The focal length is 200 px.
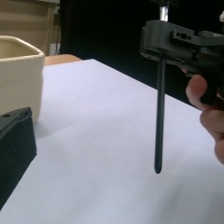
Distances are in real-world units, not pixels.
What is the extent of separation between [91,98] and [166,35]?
0.924 ft

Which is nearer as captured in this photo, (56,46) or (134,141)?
(134,141)

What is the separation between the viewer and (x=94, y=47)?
1.352m

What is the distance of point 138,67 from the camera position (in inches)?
43.91

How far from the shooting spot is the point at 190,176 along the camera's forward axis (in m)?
0.291

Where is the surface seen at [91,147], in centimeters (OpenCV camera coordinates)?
(-3.0, 5.2, 29.5)

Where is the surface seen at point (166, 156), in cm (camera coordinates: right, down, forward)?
(8.7, 7.0, 32.0)

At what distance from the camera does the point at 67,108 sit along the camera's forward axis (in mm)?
367

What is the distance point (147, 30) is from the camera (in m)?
0.158

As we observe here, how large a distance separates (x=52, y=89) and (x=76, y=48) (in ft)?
3.834

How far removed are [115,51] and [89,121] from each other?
3.122ft

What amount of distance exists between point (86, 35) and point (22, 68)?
1248 millimetres

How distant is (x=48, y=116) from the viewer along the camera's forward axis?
33.5cm

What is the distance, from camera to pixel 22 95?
0.257 m

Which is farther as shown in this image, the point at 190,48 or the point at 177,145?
the point at 177,145

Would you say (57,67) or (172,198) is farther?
(57,67)

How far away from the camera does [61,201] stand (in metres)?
0.214
